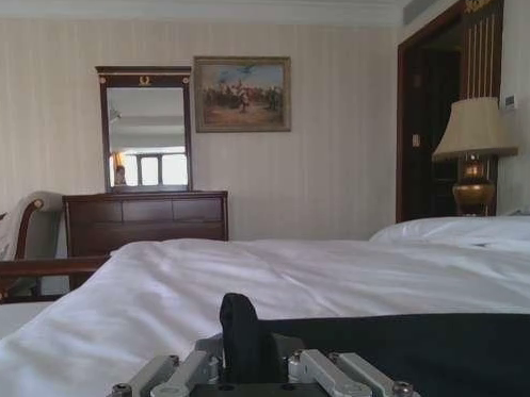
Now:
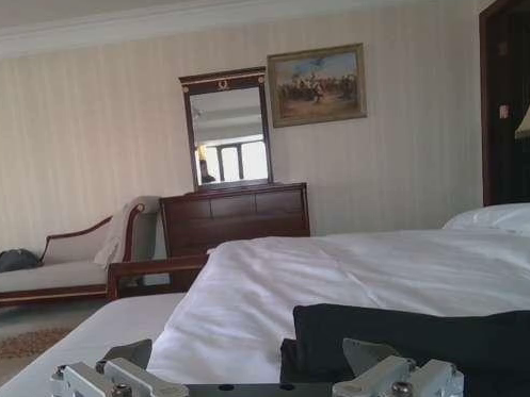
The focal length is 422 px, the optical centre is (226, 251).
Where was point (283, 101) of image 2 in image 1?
[207, 106]
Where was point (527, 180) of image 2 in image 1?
[435, 206]
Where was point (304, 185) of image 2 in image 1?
[225, 194]
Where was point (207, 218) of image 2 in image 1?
[118, 222]
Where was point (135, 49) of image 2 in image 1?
[47, 29]
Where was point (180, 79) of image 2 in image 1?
[97, 68]
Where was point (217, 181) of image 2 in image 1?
[132, 185]
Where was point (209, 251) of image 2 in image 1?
[112, 252]
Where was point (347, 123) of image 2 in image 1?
[271, 136]
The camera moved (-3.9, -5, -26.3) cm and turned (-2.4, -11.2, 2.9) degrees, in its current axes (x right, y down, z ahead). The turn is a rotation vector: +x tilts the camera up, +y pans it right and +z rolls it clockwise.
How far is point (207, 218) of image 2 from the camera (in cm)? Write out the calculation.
Same point in image 1: (118, 222)
Lens distortion: small
Without the rotation = (118, 222) rotated by (2.4, 11.2, -2.9) degrees = (201, 209)
Parallax in y = 209 - 218 = -9 px, too small to triangulate
Estimated depth ≈ 335.6 cm
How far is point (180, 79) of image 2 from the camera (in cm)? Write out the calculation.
Same point in image 1: (97, 68)
Lens distortion: small
Without the rotation = (97, 68) rotated by (2.4, 11.2, -2.9) degrees = (172, 59)
Parallax in y = 59 - 79 = -20 px
Pixels from centre = 59 - 251 = -192 px
Depth = (focal length * move down - pixels from centre * move ahead) / parallax = (422 * (-5) - (-192) * (-26.3)) / (-20) = (-2110 - 5049.6) / (-20) = -7159.6 / (-20) = 358.0 cm
